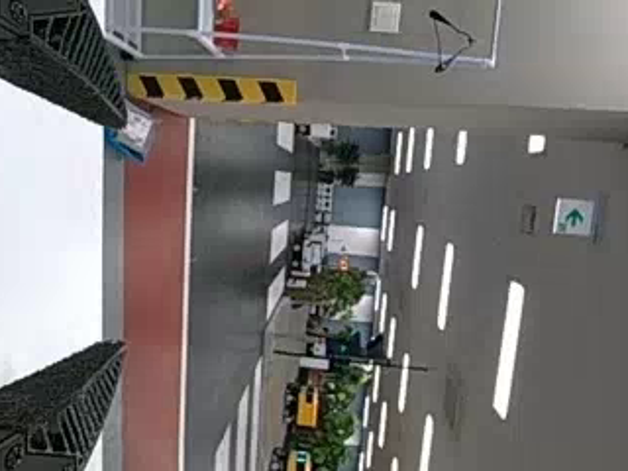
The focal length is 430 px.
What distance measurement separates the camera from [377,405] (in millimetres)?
11696

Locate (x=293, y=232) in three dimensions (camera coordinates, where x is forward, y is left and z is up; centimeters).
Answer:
(938.8, 46.4, 6.6)

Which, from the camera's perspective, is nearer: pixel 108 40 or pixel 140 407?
pixel 108 40

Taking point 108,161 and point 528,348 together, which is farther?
point 528,348

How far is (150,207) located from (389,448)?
8862 millimetres

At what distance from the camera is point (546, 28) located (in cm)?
177.2

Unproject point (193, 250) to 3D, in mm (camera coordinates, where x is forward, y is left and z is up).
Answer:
(3248, 934, -114)

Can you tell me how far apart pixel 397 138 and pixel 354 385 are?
6906mm

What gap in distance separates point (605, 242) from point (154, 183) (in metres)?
2.791

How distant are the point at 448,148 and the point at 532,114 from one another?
5.257 metres

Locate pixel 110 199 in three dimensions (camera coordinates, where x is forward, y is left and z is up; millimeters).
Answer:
(2008, 984, 176)

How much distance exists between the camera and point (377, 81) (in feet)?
6.063

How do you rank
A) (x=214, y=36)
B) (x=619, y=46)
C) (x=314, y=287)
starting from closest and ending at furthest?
(x=214, y=36) → (x=619, y=46) → (x=314, y=287)

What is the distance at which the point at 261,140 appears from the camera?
5383mm

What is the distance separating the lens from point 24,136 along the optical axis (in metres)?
0.299

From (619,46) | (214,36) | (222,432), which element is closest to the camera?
(214,36)

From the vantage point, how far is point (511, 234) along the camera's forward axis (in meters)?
4.178

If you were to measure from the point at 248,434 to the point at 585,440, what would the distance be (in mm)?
4146

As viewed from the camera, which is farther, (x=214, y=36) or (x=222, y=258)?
(x=222, y=258)

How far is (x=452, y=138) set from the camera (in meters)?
6.802

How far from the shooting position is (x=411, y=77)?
183.5 cm

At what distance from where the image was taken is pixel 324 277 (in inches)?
372.54

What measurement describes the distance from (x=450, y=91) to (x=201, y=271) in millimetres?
2406
